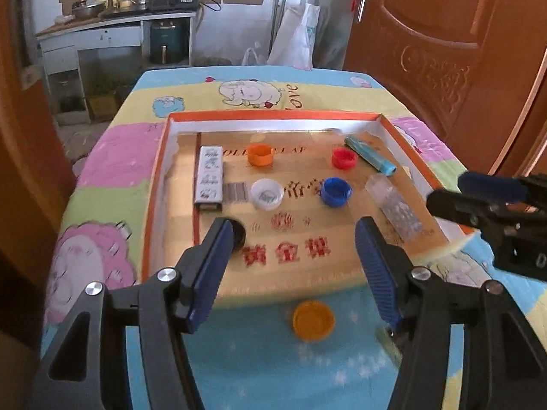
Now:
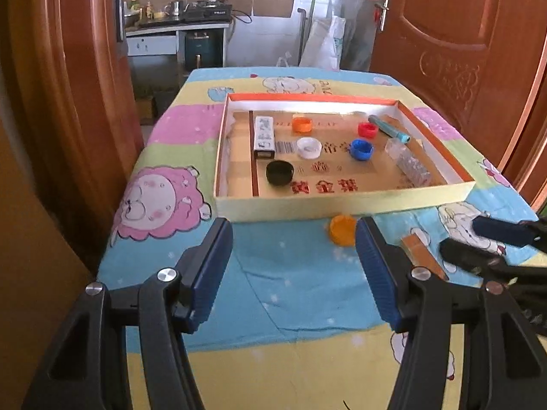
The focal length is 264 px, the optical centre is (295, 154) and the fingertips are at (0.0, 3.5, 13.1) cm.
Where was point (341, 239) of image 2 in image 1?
[308, 333]
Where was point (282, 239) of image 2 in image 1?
[233, 338]
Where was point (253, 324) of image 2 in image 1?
out of view
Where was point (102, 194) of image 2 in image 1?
[21, 258]
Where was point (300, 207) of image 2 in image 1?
[254, 287]
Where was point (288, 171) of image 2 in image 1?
[240, 231]
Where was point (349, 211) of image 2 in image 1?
[319, 290]
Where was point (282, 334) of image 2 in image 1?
out of view
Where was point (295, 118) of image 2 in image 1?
[252, 145]
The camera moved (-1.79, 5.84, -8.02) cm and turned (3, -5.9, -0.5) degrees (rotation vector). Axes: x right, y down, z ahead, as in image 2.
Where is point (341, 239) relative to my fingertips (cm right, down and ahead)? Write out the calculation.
Same point in image 1: (308, 333)
Lens distortion: too large to triangulate
Depth by eye ≈ 22.1 cm
Right of the camera ≈ 4.0 cm
Down from the camera ≈ 7.5 cm
From the fingertips = (right, down, depth) − fingertips = (4.0, 7.5, 22.1) − (0.0, 3.5, 13.1) = (4.0, 4.0, 9.0) cm
Between the fingers? no
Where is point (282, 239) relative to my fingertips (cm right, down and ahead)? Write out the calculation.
Same point in image 1: (233, 338)
Lens distortion: too large to triangulate
Depth by eye ≈ 22.3 cm
Right of the camera ≈ -1.1 cm
Down from the camera ≈ 7.5 cm
From the fingertips = (right, down, depth) − fingertips = (-1.1, 7.5, 22.3) − (0.0, 3.5, 13.1) = (-1.1, 4.0, 9.2) cm
Between the fingers? no
